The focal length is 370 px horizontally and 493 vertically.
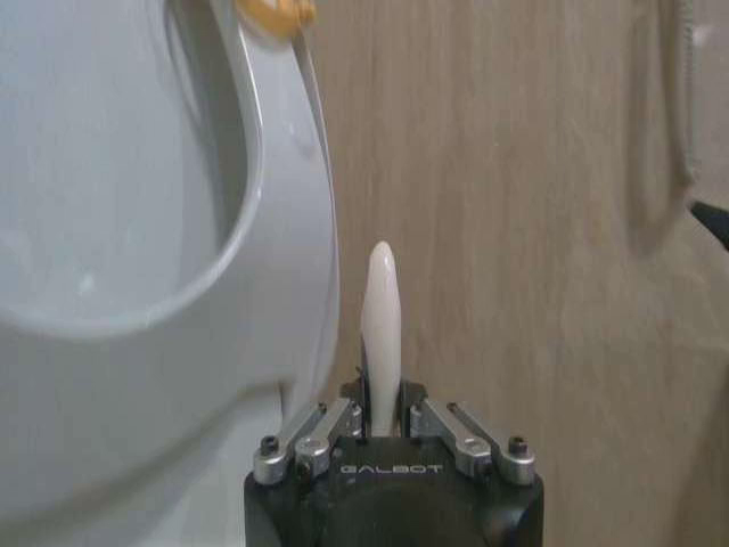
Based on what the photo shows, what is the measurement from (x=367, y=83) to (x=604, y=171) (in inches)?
13.52

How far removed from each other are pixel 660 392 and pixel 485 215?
246 mm

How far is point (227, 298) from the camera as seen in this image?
0.712ft

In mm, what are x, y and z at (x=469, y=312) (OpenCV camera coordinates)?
(140, 34, 497)

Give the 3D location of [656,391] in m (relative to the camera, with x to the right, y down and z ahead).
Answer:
(0.325, 0.094, 0.406)

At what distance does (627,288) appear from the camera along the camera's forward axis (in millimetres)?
423

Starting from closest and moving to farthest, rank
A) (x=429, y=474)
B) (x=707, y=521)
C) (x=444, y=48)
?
1. (x=429, y=474)
2. (x=707, y=521)
3. (x=444, y=48)

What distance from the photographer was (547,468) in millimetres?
449

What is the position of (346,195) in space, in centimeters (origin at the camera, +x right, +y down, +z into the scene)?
(-2.9, -9.9, 58.5)

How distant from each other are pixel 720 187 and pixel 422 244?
333 millimetres

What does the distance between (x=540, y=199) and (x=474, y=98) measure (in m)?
0.139

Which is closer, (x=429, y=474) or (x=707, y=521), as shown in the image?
(x=429, y=474)

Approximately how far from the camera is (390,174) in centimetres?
55.6

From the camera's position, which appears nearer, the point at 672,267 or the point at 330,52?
the point at 672,267

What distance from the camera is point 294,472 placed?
5.04 inches

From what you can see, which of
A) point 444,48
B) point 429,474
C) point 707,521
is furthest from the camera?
point 444,48

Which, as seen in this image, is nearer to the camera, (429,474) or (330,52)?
(429,474)

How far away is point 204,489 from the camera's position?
0.728 ft

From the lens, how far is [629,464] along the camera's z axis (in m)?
0.413

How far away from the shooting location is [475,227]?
0.500m

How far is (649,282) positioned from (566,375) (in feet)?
0.393

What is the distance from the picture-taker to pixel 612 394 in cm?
42.4

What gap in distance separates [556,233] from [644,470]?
0.725 feet
